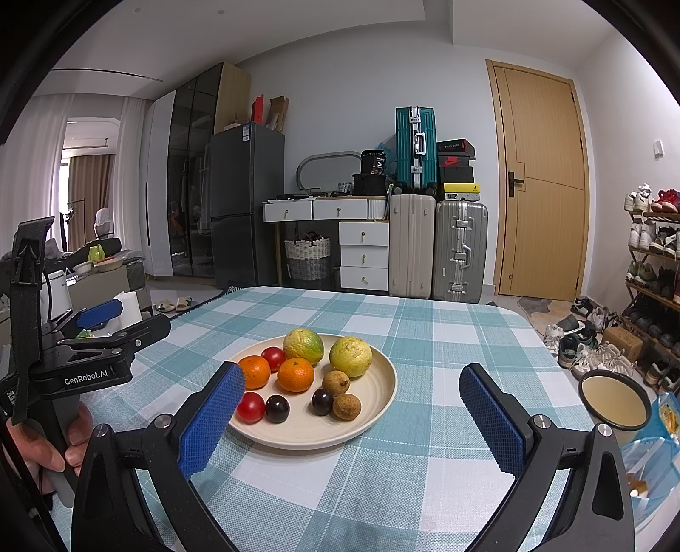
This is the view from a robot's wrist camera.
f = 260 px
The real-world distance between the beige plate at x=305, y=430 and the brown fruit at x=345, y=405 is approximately 5.0 cm.
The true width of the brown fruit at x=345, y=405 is 2.8 cm.
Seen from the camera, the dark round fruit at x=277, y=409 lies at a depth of 23.7 cm.
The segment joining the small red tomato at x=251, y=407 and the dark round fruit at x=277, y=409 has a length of 2.7 cm.
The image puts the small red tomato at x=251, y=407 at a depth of 22.9 cm.
